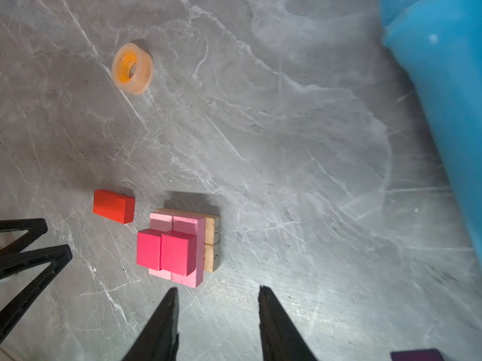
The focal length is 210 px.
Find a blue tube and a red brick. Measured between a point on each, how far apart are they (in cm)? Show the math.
Blue tube: at (462, 142), depth ≈ 11.7 cm
Red brick: at (114, 206), depth ≈ 26.4 cm
Difference in the image plane ≈ 27.1 cm
Depth difference = 26.4 - 11.7 = 14.7 cm
Distance = √(difference in the image plane² + depth difference²) = √(27.1² + 14.7²) = 30.8 cm
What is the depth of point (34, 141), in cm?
38.1
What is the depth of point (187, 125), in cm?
23.5
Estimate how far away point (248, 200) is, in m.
0.20
